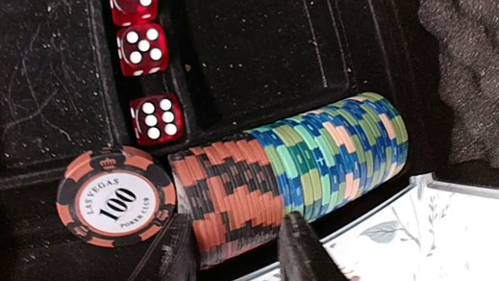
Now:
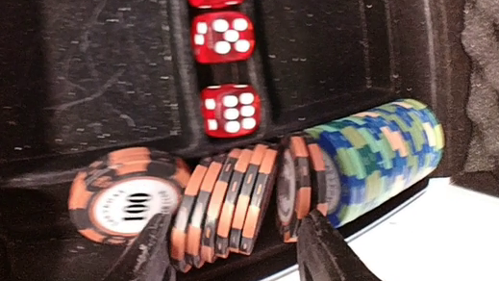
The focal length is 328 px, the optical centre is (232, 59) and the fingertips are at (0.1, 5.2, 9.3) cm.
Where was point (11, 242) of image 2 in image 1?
out of view
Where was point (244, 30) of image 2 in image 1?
[155, 39]
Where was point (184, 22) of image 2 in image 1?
[100, 39]
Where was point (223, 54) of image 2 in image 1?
[136, 64]
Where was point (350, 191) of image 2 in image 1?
[282, 192]
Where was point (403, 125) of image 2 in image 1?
[352, 118]
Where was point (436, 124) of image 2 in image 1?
[398, 114]
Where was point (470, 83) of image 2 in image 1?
[439, 64]
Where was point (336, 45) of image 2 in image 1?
[279, 47]
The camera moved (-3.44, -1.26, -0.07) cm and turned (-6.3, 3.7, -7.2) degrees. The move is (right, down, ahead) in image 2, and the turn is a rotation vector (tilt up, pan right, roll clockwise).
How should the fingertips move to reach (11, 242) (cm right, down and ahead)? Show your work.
Same point in image 1: out of view, so can't triangulate
Depth by eye: about 8.3 cm
Right of the camera: about -7.7 cm
Down from the camera: about 6.4 cm
From the fingertips = (right, down, depth) - fingertips = (-7.7, 6.4, 8.3) - (0.1, 5.2, 9.3) = (-7.8, 1.2, -1.0) cm
Would closing now pinch that exact spot? no
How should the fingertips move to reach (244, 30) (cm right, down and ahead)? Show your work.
Same point in image 1: (155, 39)
Lens distortion: small
With the camera's turn undone = (155, 39) rotated by (6.3, -3.7, 7.2) degrees = (137, -9)
Disparity in x = 137 - 244 = -107 px
Pixels from centre = 137 - 232 = -95 px
Depth = (focal length * move right - pixels from centre * move ahead) / disparity = (328 * (-3.44) - (-95) * (-0.07)) / (-107) = (-1128.32 - 6.65) / (-107) = -1134.97 / (-107) = 10.6 cm
Right of the camera = (x - centre x) * depth / focal length = (244 - 232) * 10.6 / 328 = 0.4 cm
Down from the camera = (y - centre y) * depth / focal length = (30 - 59) * 10.6 / 328 = -0.9 cm
From the fingertips = (right, down, depth) - fingertips = (0.4, -0.9, 10.6) - (0.1, 5.2, 9.3) = (0.3, -6.1, 1.3) cm
Would closing now pinch that exact spot? no
